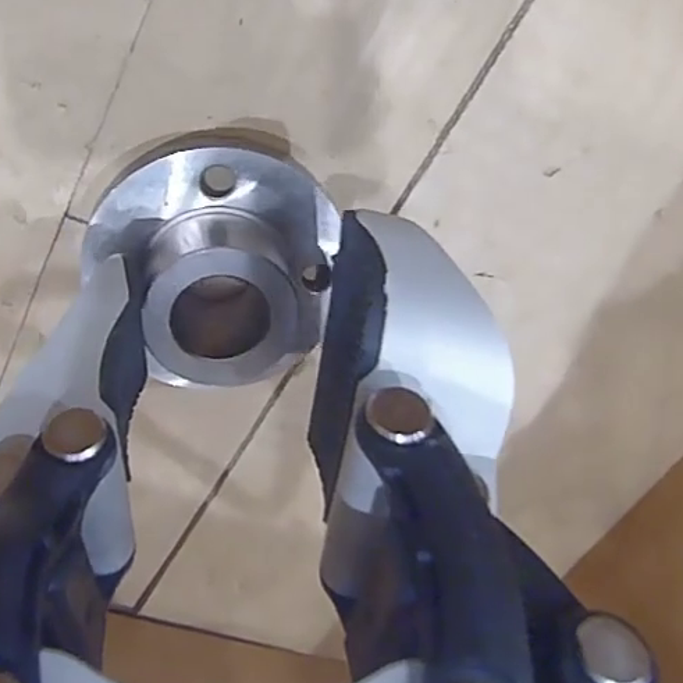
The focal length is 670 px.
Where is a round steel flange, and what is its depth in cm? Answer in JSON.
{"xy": [224, 234], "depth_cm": 12.2}
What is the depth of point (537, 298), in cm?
15.1
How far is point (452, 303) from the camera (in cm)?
10.4
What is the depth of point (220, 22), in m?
0.119
